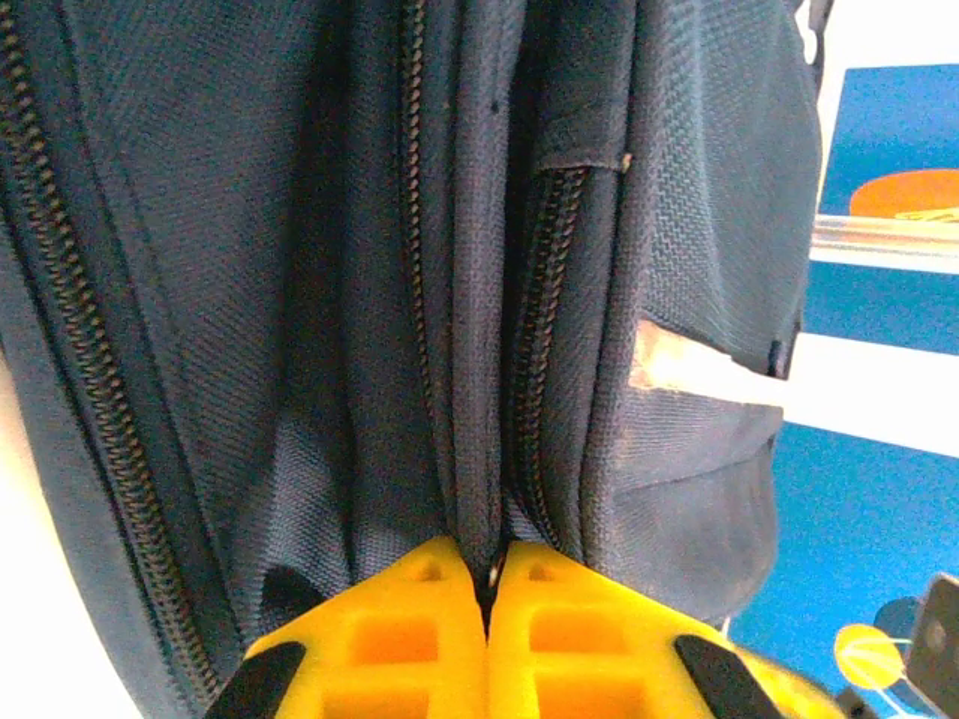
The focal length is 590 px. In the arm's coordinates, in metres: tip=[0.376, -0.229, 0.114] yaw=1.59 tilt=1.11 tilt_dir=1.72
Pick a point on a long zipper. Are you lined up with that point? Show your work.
Long zipper: pixel (101, 388)
Where the gripper would land, going straight down: (357, 529)
Gap right in the image ≈ -0.023 m
Gap up in the image ≈ 0.031 m
Image right, in the arm's axes = (cos(yaw), sin(yaw)) = (cos(1.59), sin(1.59)) = (-0.019, 1.000)
Image up, in the arm's axes = (-sin(yaw), cos(yaw)) = (-1.000, -0.019)
Move = gap right * image right + gap up * image up = -0.023 * (-0.019, 1.000) + 0.031 * (-1.000, -0.019) = (-0.031, -0.024) m
Target = tip + move = (0.376, -0.229) + (-0.031, -0.024) = (0.345, -0.253) m
Length of the move = sqrt((-0.031)^2 + (-0.024)^2) = 0.039 m
Lined up (within 0.02 m)? 0.039 >= 0.02, so no
